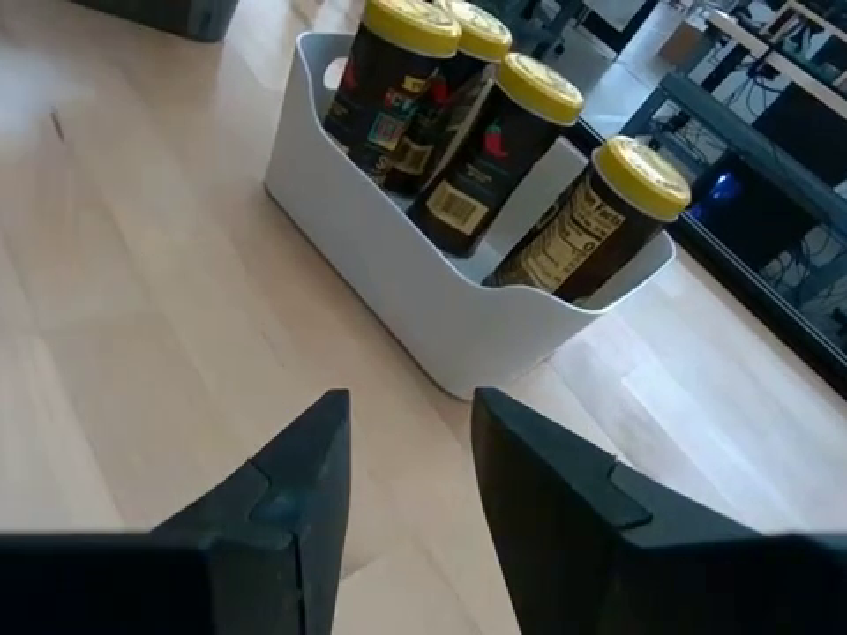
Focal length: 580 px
To be level with the smooth white tray near (479, 332), the gripper must still advance 5 inches.
The smooth white tray near (479, 332) lies to the gripper's right.
